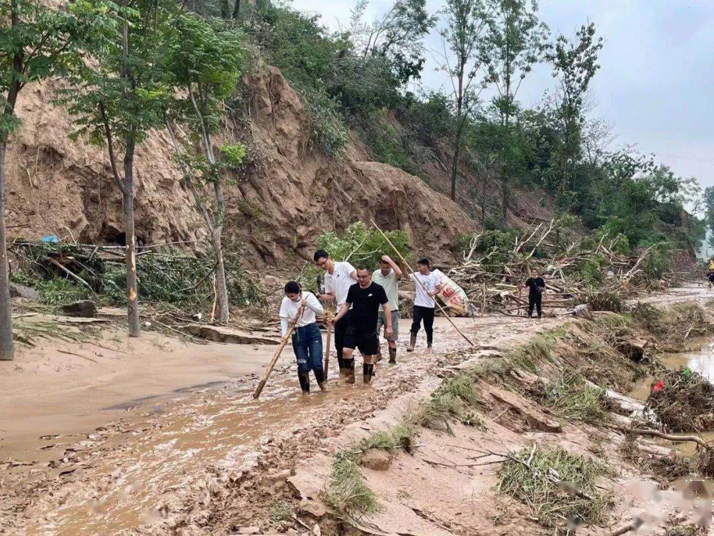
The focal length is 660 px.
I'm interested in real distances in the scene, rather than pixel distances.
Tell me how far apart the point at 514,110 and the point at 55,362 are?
34372 mm

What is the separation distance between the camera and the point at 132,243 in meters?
11.5

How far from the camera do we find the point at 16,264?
1256cm

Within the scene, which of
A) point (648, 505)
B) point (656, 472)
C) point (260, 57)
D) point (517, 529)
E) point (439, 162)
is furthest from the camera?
point (439, 162)

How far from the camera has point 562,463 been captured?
623 centimetres

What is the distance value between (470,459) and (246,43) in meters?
20.6

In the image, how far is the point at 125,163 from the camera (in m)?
11.4

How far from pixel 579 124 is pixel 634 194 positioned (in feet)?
19.1

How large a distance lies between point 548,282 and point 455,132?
2033 centimetres

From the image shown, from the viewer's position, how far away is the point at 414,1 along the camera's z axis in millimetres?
35062

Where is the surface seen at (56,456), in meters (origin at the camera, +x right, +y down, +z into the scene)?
(-2.38, 1.50, 5.20)

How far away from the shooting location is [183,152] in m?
18.3

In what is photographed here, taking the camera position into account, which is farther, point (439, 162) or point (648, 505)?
point (439, 162)

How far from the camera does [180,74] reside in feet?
43.6

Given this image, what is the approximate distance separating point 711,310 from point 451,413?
19277 millimetres

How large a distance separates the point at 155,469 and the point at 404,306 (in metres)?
13.6

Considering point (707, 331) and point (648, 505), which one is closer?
point (648, 505)

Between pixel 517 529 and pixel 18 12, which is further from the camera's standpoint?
pixel 18 12

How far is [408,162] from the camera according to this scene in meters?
34.7

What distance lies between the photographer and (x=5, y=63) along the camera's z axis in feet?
27.5

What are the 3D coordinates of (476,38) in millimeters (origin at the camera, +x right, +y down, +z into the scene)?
(6627, -12721, 36438)

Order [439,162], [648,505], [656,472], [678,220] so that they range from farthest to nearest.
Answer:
[678,220], [439,162], [656,472], [648,505]

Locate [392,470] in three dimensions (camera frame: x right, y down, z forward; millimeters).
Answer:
(290, 1661, 5379)
